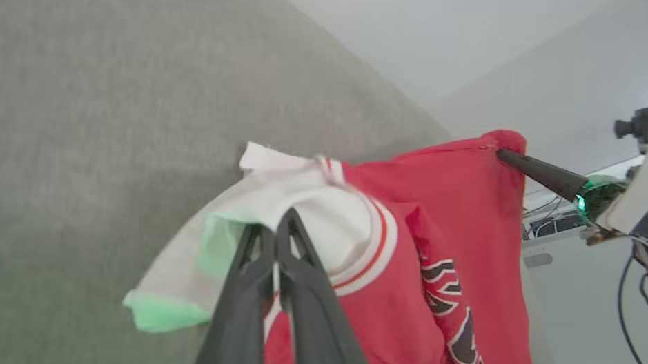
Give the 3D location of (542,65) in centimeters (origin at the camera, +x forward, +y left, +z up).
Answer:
(76.2, -45.5, 24.7)

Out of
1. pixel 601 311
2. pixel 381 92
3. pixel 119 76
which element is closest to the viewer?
pixel 119 76

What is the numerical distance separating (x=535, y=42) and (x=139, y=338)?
81.3 centimetres

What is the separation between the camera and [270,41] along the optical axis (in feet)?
0.841

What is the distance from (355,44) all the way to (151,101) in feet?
1.734

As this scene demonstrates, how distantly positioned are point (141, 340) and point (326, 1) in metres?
0.537

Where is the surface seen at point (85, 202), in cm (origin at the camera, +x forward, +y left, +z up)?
(11.9, 9.0, -0.8)

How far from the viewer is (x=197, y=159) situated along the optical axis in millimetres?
163

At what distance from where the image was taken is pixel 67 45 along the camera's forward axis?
0.435 feet

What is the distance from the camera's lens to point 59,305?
104mm

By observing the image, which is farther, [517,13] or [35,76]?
[517,13]

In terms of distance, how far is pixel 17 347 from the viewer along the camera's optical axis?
93mm

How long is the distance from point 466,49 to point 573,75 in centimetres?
30.3

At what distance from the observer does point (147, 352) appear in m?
0.120

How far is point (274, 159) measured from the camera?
0.637ft

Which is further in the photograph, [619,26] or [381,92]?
[619,26]

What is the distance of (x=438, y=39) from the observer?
64.9cm

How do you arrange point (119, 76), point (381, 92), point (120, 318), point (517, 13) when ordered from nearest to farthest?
point (120, 318) < point (119, 76) < point (381, 92) < point (517, 13)

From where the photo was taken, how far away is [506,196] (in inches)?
15.51

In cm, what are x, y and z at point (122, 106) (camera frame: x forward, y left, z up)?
(14.3, 9.1, 3.4)

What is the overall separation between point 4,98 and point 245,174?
0.354ft

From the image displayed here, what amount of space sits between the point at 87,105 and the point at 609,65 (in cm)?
100.6

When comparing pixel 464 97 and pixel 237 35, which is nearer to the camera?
pixel 237 35
